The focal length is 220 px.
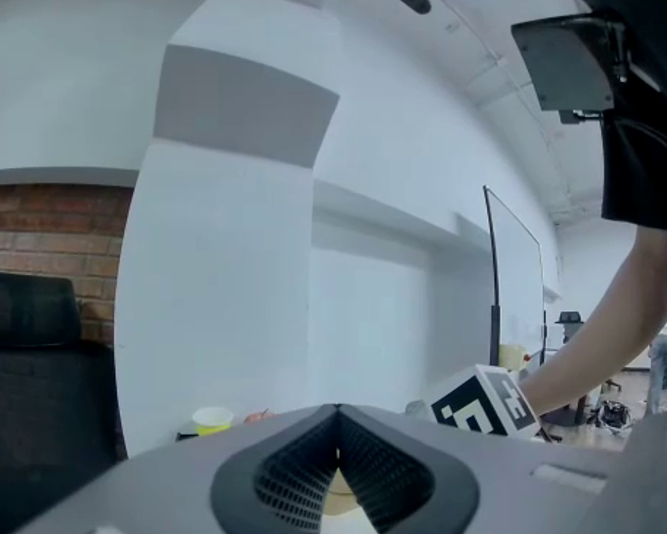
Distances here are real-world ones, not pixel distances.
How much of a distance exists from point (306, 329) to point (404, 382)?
65.0cm

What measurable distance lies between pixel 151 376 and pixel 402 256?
0.970 m

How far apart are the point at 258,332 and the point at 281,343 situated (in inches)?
2.28

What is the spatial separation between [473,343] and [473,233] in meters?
0.676

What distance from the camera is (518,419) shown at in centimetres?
10.7

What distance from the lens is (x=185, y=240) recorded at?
0.407 metres

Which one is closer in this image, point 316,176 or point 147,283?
point 147,283

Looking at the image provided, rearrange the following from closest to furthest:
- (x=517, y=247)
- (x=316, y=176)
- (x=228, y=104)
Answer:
1. (x=228, y=104)
2. (x=316, y=176)
3. (x=517, y=247)

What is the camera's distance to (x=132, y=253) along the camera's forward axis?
1.156 feet

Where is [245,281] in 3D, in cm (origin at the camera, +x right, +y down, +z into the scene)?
(-18.9, 2.9, 45.2)

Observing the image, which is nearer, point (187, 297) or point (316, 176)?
point (187, 297)

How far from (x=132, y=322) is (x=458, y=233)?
48.36 inches

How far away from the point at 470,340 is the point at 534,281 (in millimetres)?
688

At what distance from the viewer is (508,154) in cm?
202.1

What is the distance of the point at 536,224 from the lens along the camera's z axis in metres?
2.211

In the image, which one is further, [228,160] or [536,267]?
[536,267]

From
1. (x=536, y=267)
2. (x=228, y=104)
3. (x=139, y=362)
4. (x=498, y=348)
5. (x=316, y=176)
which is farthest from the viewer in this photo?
(x=536, y=267)

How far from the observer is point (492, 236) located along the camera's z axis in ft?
2.922

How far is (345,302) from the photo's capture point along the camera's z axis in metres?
0.791

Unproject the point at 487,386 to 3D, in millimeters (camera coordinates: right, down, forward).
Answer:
(113, 84, 126)

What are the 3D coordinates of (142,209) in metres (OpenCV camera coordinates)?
(-0.391, -0.129, 0.373)

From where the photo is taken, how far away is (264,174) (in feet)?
1.687

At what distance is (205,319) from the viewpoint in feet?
1.309
